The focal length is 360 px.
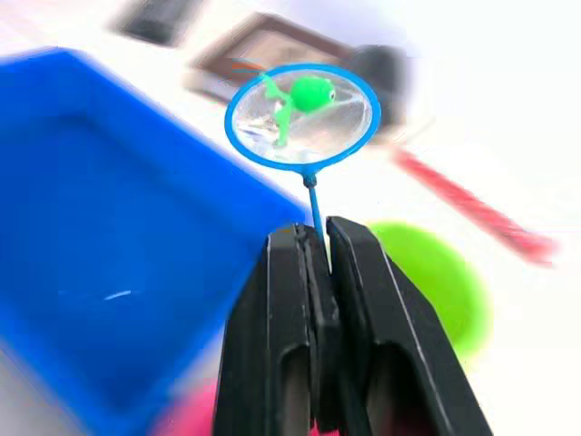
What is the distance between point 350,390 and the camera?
0.063 meters

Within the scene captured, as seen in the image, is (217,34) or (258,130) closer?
(258,130)

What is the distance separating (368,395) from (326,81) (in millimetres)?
155

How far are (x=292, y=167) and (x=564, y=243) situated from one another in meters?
0.404

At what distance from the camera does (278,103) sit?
7.00 inches

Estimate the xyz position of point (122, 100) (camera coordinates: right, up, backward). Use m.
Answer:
(-0.147, 0.100, -0.307)

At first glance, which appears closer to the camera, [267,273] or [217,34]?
[267,273]

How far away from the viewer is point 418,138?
0.481 m

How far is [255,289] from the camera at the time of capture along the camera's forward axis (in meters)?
0.066

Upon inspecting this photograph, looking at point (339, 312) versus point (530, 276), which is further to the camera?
point (530, 276)

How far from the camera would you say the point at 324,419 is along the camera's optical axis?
0.212 ft

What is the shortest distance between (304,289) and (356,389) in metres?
0.020

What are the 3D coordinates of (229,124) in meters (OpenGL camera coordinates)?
(-0.031, 0.045, -0.178)

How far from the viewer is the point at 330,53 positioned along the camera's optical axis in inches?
21.51

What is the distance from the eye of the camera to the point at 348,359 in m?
0.063

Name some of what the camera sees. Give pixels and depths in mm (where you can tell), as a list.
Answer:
- green fish (305, 95): 177 mm
- net (303, 114)

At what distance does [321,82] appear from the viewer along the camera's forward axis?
0.179 meters

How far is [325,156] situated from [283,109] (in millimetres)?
35
